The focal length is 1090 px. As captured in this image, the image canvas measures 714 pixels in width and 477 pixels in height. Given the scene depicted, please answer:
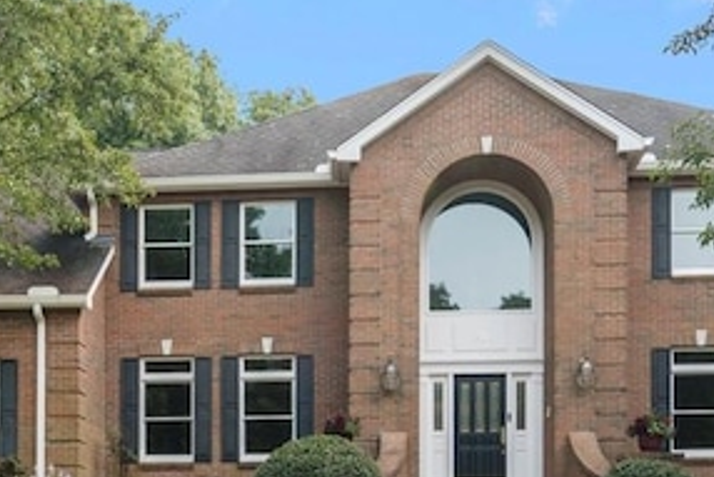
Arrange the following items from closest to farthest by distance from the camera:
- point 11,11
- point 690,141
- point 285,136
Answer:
1. point 690,141
2. point 11,11
3. point 285,136

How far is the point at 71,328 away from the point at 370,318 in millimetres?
4360

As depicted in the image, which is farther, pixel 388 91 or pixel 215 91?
pixel 215 91

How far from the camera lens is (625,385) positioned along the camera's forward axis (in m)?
15.8

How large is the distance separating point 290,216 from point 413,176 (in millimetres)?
2070

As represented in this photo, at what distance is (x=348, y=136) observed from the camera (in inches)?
711

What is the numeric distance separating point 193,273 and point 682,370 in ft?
24.6

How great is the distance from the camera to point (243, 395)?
16584 millimetres

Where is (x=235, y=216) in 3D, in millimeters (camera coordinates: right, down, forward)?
(-1883, -339, 16919)

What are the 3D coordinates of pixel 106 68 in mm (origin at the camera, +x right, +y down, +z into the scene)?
(-3699, -2485, 16119)

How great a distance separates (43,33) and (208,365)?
17.8 feet

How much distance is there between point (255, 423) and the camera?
1659 cm

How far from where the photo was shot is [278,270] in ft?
55.5

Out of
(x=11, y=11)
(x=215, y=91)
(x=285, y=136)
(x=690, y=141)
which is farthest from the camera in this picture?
(x=215, y=91)

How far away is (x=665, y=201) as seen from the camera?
655 inches

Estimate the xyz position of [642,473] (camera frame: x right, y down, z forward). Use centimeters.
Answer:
(347, 287, 1342)

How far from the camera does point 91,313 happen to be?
16.1 metres

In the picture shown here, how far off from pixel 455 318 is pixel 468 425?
164 cm

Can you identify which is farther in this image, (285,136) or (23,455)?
(285,136)

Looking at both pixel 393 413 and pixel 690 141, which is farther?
pixel 393 413

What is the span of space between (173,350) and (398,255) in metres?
3.80

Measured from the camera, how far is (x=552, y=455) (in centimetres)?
1589

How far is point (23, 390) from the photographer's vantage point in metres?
15.5
